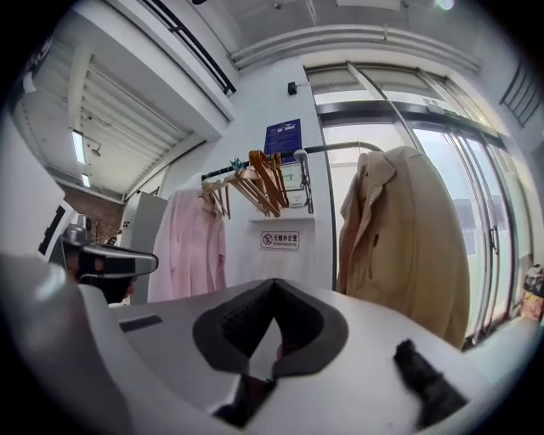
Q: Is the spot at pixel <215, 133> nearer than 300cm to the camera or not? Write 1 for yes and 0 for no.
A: 1
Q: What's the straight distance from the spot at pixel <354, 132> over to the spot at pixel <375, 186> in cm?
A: The 3D distance between the spot at pixel <354, 132> and the spot at pixel <375, 186> comes to 147.0cm.
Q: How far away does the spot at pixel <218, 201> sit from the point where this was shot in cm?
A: The range from the camera to the spot at pixel <218, 201> is 73.4cm.
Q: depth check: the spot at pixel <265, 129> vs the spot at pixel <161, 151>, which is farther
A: Out of the spot at pixel <265, 129> and the spot at pixel <161, 151>, the one further from the camera is the spot at pixel <161, 151>.
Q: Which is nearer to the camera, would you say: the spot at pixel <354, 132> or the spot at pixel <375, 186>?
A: In the depth comparison of the spot at pixel <354, 132> and the spot at pixel <375, 186>, the closer one is the spot at pixel <375, 186>.
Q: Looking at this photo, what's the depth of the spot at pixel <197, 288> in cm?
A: Looking through the camera, the spot at pixel <197, 288> is about 45.3cm away.
